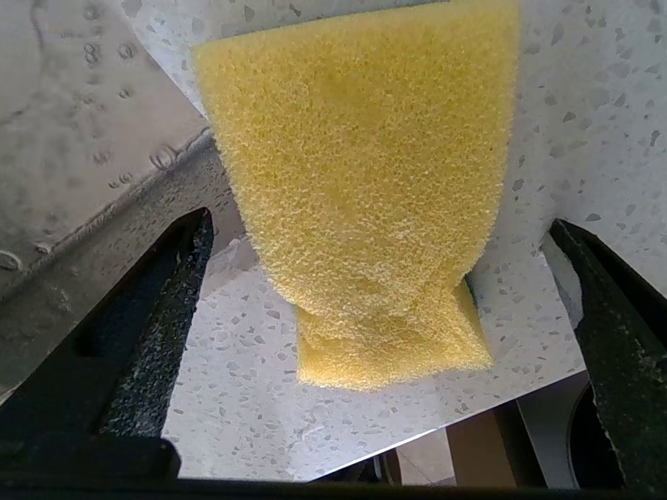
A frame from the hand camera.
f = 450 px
Ranking the point at (x=30, y=74) and the point at (x=216, y=418) by depth, the farther comes out as the point at (x=30, y=74).
Straight-line distance, the point at (x=60, y=285) to the point at (x=251, y=428): 25 cm.
Measured from the camera, the closer of the point at (x=79, y=365) and the point at (x=251, y=428) is the point at (x=79, y=365).
The distance from the camera to the point at (x=60, y=285) comes out to 34 cm.
The point at (x=103, y=35) sits 27 cm from the camera.
